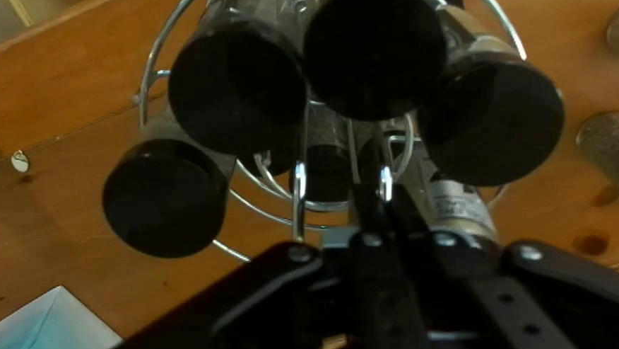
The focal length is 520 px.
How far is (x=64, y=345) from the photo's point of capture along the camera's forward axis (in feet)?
1.568

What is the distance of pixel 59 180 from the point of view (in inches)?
17.66

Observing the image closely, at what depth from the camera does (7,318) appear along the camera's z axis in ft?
1.724

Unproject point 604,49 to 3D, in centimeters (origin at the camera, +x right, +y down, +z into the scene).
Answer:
(21.7, -9.3, 38.8)

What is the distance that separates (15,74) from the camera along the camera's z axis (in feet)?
1.310

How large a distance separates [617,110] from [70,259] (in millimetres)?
495

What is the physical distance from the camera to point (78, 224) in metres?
0.473

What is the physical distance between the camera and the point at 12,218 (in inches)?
18.52

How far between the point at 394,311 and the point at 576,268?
0.048m

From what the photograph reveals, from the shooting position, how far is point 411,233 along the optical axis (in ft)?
0.440

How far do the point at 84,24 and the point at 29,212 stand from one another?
0.630ft

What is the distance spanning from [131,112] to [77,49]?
0.063 metres

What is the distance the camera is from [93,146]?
431 mm

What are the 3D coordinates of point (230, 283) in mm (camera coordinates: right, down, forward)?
(-17, 23, 109)

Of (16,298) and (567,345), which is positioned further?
(16,298)

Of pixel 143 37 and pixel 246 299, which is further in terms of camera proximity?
pixel 143 37

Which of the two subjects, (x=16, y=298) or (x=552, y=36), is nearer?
(x=552, y=36)

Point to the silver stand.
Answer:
(299, 178)
